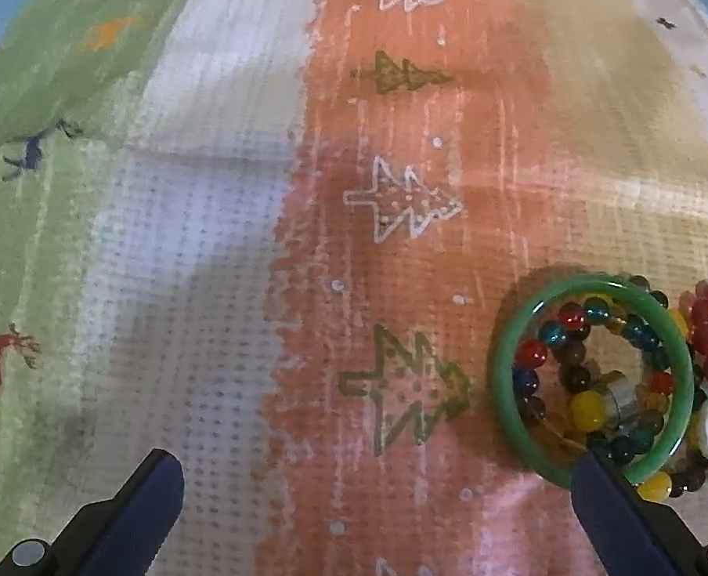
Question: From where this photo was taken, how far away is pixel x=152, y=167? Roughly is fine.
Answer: 16 cm

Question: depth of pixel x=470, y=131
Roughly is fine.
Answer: 18 cm

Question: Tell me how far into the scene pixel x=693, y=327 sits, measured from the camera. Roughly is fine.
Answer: 15 cm

